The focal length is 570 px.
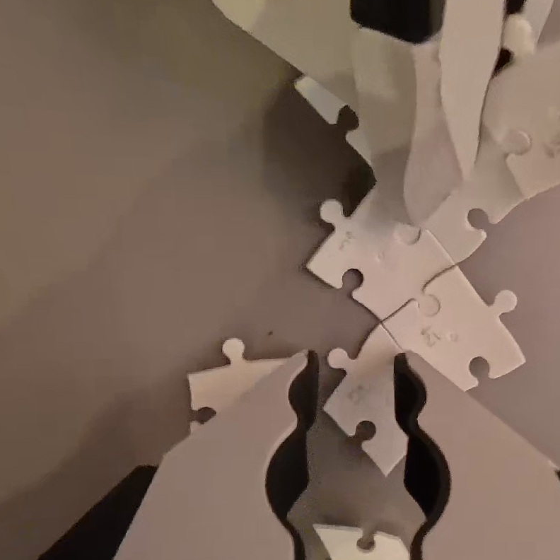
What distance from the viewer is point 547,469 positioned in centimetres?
8.5

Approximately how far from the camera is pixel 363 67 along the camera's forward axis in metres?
0.103

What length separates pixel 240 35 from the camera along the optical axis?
0.160 meters

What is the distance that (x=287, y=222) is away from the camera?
0.520 ft

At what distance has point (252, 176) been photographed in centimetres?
16.0

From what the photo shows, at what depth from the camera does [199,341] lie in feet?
0.530
